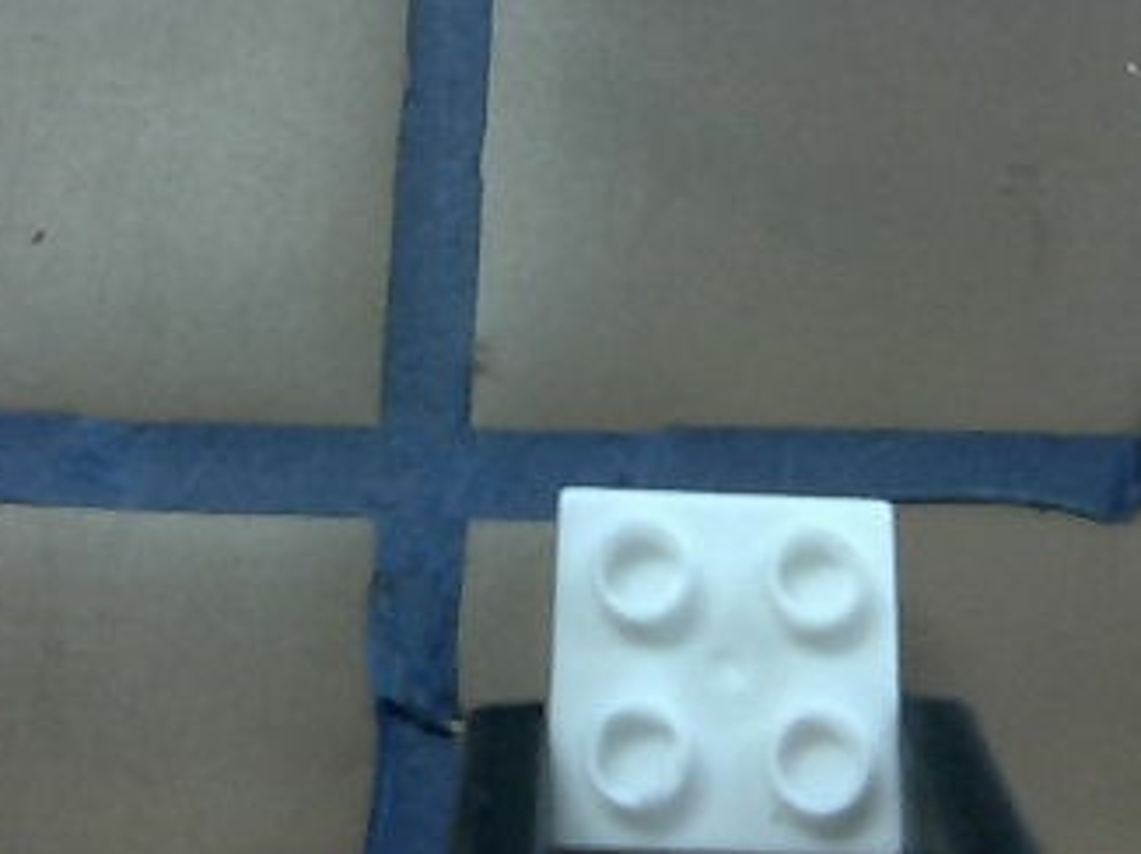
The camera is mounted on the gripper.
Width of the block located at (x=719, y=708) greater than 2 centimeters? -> yes
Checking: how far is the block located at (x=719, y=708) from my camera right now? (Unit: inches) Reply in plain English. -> The block located at (x=719, y=708) sits 5.6 inches from the camera.
